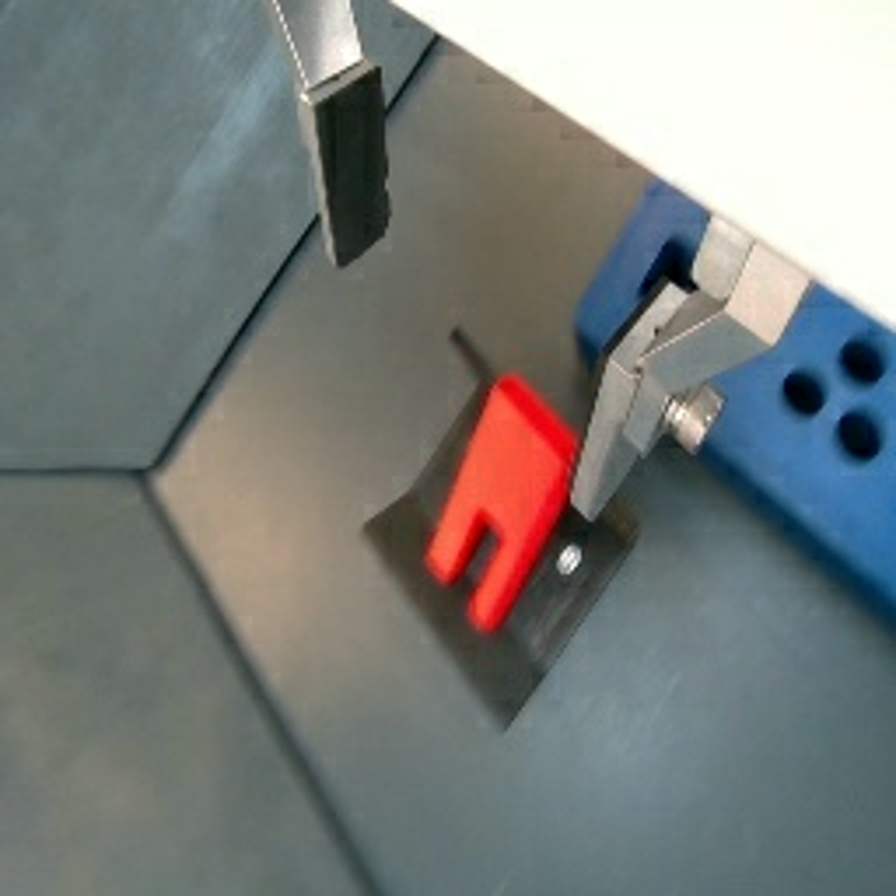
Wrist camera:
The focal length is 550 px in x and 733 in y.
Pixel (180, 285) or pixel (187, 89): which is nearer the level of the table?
pixel (180, 285)
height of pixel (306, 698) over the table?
~0in
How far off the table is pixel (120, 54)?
~4in
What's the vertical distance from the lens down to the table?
~13in
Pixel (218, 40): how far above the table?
~3in
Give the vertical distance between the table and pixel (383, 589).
~0in
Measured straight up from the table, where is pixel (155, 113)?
~3in
